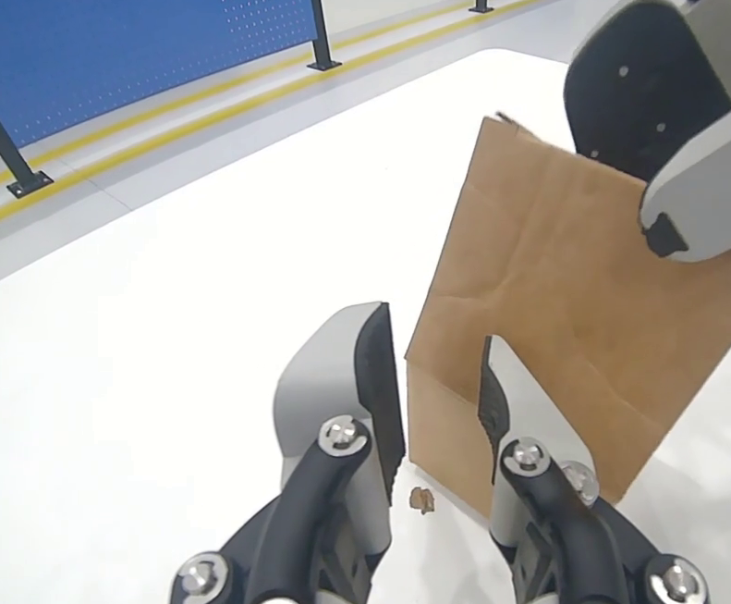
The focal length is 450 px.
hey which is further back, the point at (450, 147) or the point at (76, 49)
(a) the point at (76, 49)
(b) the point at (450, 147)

a

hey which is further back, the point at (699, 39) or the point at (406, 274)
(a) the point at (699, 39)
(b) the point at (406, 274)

b

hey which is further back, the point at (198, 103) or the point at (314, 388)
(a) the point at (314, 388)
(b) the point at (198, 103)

b

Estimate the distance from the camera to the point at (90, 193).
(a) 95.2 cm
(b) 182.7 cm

b

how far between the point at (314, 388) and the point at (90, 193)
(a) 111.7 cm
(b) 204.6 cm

b

